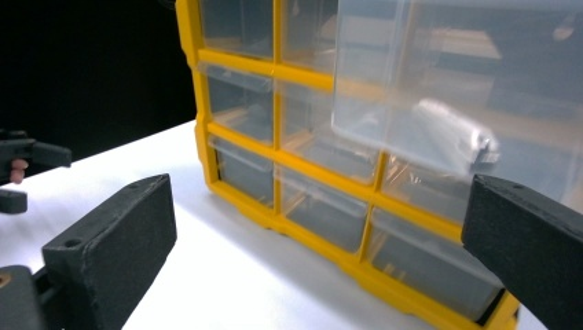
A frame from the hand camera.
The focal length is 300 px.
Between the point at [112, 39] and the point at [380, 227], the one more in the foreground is the point at [380, 227].
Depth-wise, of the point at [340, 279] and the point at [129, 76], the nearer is the point at [340, 279].
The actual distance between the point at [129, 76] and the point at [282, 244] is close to 112.9 centimetres.
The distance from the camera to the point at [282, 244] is 37.5 centimetres.
